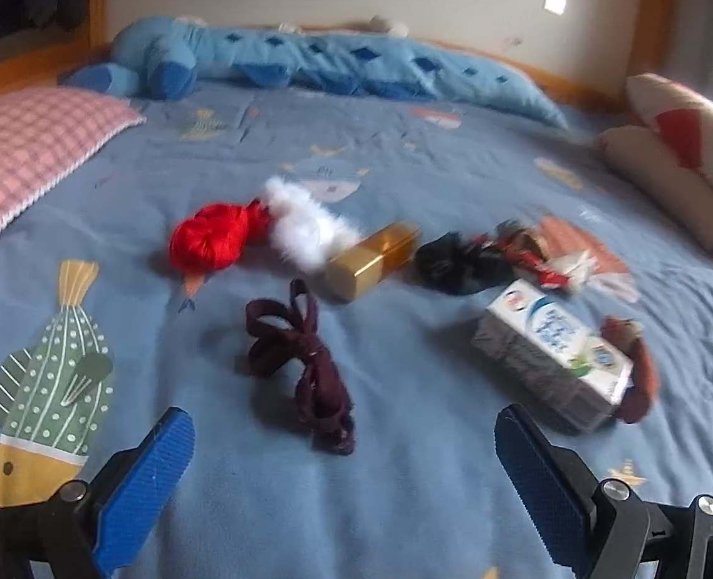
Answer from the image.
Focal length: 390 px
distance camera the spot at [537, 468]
approximately 8.3 cm

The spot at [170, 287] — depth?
approximately 28.0 cm

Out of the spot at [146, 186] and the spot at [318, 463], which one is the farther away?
the spot at [146, 186]

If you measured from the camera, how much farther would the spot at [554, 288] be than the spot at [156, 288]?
approximately 6.0 cm

